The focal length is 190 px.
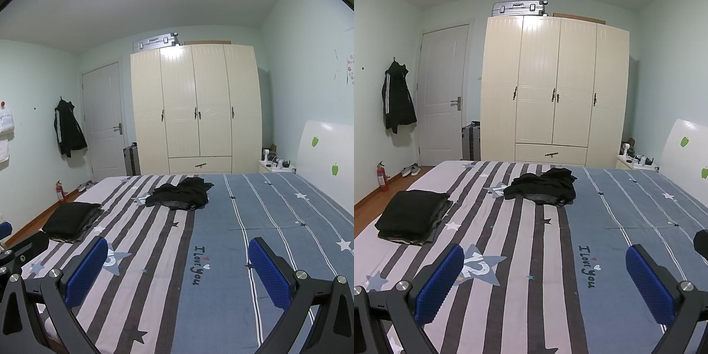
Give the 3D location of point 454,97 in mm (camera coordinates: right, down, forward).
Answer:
(-1038, -1072, 2296)

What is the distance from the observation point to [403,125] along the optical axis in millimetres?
2179

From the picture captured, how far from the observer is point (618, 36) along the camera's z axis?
152.4 centimetres

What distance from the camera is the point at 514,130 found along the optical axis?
6.366 feet

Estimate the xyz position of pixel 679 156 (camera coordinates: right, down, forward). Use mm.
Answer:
(1176, -187, 1208)

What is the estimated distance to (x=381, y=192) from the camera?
5.861 feet

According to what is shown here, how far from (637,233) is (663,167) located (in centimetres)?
108.1

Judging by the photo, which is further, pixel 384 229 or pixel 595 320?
pixel 384 229

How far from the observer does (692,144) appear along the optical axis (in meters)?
1.062

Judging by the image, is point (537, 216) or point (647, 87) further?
point (647, 87)

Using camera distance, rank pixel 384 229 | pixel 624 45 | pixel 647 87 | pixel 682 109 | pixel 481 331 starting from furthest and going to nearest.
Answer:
pixel 647 87 > pixel 624 45 > pixel 682 109 > pixel 384 229 > pixel 481 331

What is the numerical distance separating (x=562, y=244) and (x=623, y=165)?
1.417m

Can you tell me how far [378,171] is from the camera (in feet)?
5.720

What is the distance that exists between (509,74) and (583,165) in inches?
48.45

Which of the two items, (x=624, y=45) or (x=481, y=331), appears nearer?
(x=481, y=331)

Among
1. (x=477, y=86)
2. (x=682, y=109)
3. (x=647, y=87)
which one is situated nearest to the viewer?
(x=682, y=109)

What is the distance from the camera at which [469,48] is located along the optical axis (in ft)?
6.768

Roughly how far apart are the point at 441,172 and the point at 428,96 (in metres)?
1.711

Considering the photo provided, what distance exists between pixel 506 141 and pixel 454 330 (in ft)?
5.943

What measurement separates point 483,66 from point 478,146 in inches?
34.70

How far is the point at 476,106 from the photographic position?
2346 millimetres

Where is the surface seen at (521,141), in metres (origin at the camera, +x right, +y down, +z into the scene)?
(-0.104, -0.364, 1.980)

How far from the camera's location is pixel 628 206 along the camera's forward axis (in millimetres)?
906
